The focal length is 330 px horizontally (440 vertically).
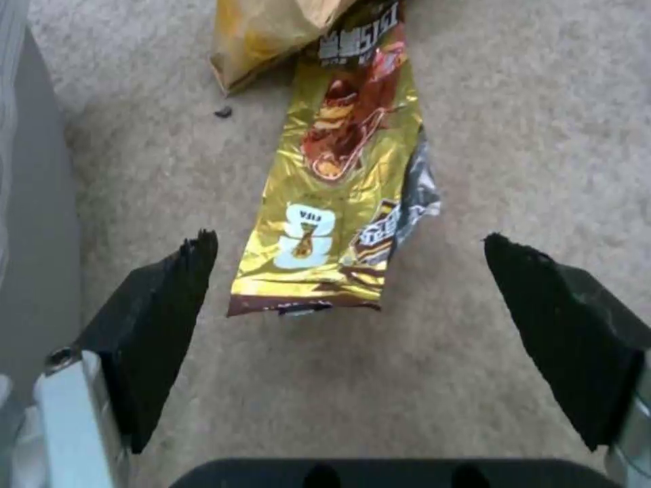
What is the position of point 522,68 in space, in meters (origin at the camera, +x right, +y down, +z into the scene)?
(0.125, -0.084, 0.208)

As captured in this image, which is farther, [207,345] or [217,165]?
[217,165]

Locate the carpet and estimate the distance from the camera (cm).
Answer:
[542, 136], 18.7 cm

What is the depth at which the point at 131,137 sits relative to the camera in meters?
0.212

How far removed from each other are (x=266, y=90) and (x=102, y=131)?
11.0 centimetres

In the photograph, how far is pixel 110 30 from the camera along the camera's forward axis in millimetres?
260

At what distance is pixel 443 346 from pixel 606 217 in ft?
0.329

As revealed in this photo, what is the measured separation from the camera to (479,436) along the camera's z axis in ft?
0.438

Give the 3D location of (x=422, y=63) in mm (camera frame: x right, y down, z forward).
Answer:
(64, -90, 217)

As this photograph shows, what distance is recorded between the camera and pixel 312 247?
0.419 ft

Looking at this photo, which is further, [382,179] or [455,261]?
[455,261]

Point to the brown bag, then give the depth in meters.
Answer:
[272,34], 0.183 meters

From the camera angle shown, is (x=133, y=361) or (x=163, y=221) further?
(x=163, y=221)

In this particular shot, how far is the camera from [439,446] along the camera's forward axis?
133 mm

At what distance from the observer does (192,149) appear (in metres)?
0.204

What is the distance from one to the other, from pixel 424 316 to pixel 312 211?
0.064 metres

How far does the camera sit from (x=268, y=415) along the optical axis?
0.469 feet

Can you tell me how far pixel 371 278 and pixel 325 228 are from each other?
2.7 cm

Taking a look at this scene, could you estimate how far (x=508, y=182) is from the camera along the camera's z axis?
178 millimetres
